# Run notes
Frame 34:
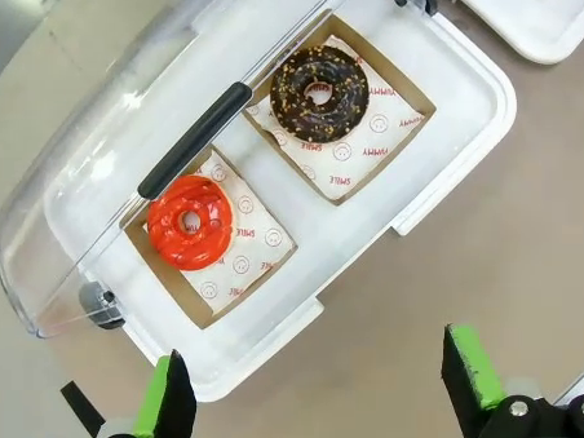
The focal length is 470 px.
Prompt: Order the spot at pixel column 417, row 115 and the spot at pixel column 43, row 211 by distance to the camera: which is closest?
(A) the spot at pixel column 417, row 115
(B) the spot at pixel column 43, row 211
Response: B

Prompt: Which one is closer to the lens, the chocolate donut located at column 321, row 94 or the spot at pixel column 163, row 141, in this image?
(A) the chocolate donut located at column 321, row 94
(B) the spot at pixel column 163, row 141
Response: B

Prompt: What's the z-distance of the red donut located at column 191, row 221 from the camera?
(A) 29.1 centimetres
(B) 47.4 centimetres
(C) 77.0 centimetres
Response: B

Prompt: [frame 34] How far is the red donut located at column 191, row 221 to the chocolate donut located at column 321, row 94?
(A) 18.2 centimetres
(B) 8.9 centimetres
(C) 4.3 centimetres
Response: A

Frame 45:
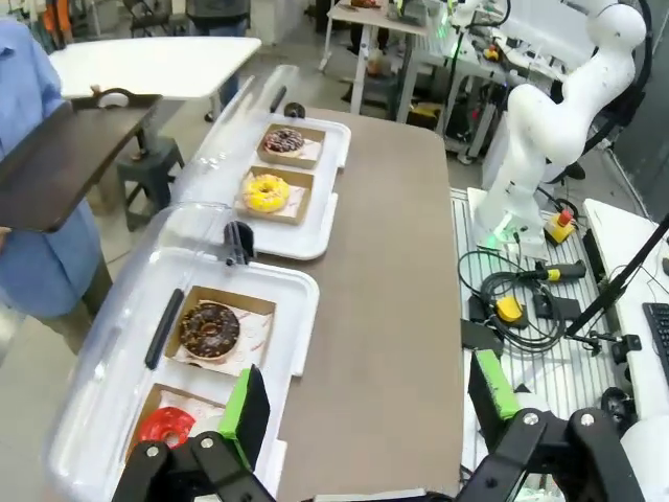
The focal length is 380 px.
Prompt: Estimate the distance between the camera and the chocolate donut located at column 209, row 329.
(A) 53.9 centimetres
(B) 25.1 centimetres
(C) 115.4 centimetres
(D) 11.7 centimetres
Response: A

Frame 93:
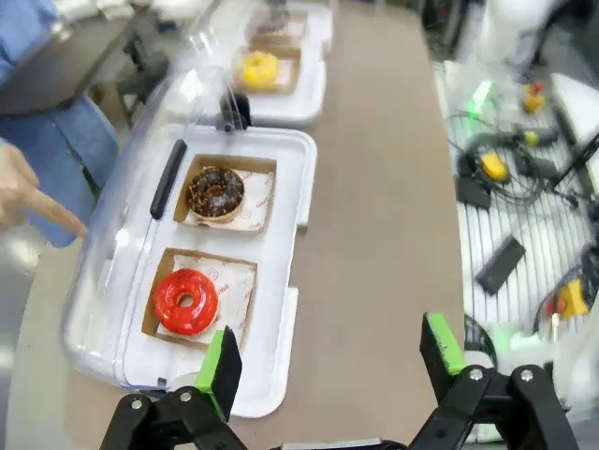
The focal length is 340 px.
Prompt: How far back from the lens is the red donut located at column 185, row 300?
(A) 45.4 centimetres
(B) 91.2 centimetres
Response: A

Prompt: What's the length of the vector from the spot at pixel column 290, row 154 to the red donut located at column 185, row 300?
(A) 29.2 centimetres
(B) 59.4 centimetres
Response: A

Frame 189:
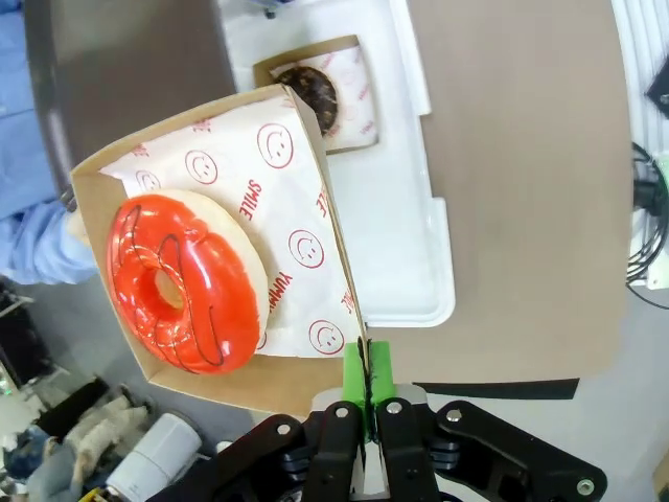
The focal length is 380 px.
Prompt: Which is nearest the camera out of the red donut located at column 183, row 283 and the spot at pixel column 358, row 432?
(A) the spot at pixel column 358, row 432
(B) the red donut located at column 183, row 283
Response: A

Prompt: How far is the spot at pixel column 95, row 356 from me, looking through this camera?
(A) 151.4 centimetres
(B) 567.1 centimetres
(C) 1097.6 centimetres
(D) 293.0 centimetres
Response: D

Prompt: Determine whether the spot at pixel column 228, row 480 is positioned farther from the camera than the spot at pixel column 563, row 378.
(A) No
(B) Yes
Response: A

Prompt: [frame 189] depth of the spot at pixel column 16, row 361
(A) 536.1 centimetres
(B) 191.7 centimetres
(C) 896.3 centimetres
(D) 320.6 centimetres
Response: D

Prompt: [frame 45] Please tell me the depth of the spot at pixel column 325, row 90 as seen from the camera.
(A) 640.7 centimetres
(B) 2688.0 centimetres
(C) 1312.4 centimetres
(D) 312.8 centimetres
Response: D

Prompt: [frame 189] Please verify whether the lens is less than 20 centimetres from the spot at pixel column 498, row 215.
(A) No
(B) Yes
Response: A

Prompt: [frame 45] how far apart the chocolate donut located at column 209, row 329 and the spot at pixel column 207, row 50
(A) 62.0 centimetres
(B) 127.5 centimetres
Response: B

